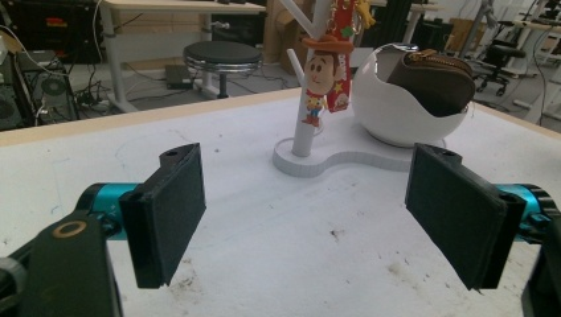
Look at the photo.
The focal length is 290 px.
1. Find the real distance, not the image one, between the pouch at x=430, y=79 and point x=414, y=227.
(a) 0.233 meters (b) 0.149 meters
(b) 0.149 meters
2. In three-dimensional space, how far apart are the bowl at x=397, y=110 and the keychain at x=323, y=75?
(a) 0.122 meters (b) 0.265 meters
(a) 0.122 meters
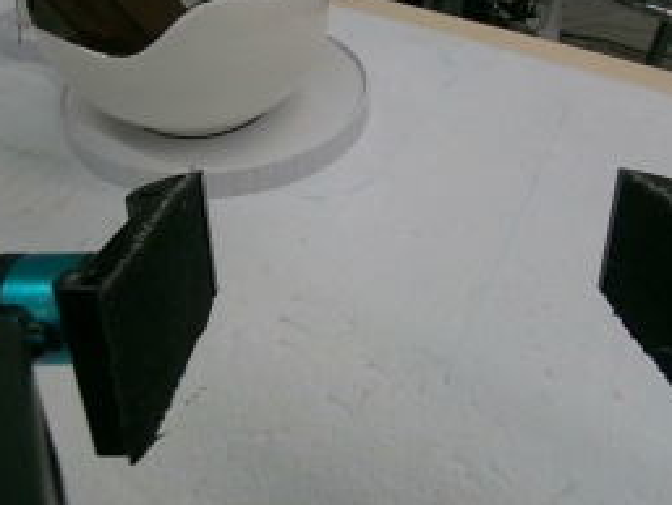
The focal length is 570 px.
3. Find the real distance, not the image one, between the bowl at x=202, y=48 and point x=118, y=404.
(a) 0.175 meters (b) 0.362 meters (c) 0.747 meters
(a) 0.175 meters
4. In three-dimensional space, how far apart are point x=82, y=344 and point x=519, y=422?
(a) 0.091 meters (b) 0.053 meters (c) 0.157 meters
(c) 0.157 meters
